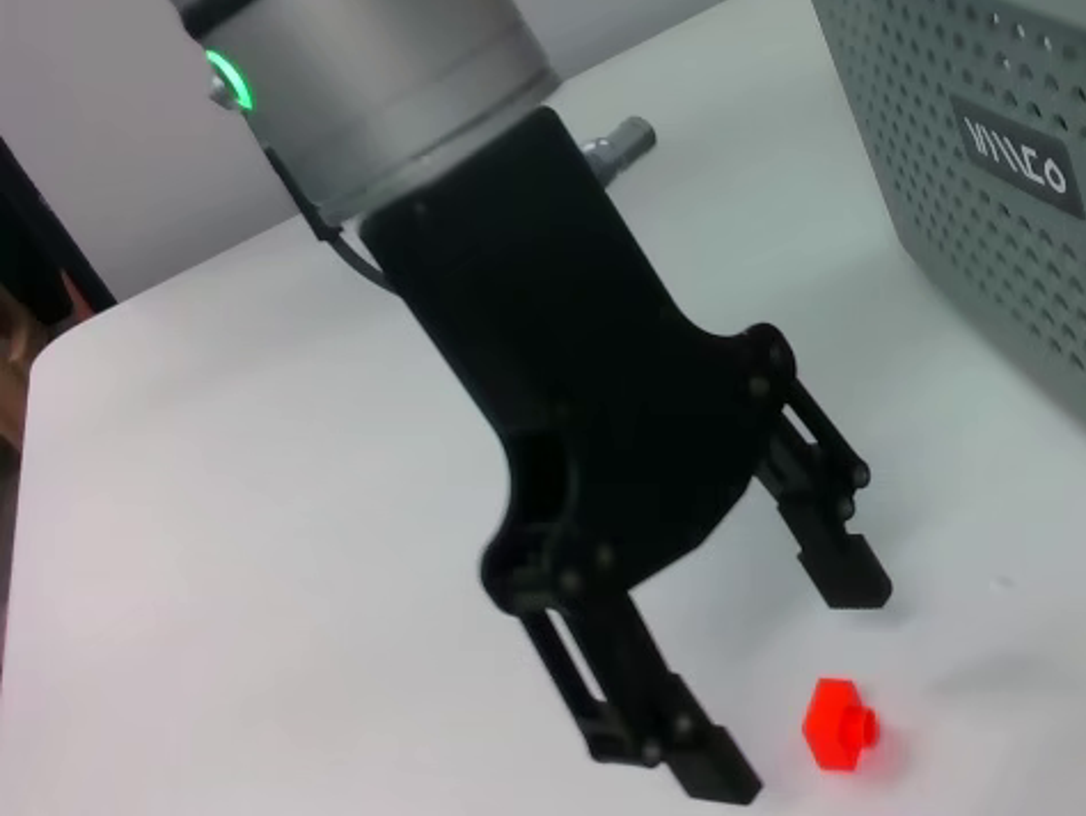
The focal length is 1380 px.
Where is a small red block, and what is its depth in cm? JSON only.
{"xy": [839, 723], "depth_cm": 33.2}
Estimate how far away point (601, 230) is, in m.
0.280
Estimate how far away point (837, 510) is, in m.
0.348
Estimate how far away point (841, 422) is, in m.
0.446
